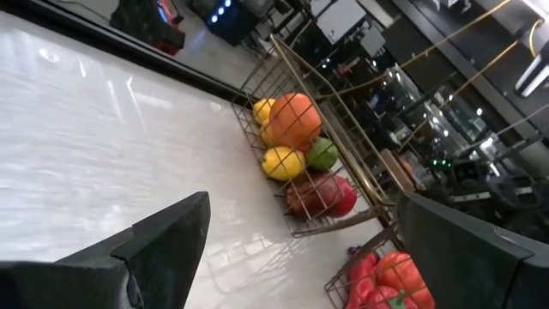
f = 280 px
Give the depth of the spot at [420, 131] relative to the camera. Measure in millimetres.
4415 mm
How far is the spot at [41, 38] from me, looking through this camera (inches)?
9.7 in
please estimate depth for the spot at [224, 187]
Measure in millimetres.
316 mm
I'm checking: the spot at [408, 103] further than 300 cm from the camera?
yes
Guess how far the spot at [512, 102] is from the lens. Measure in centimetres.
386.4 cm
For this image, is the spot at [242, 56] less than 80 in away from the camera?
no
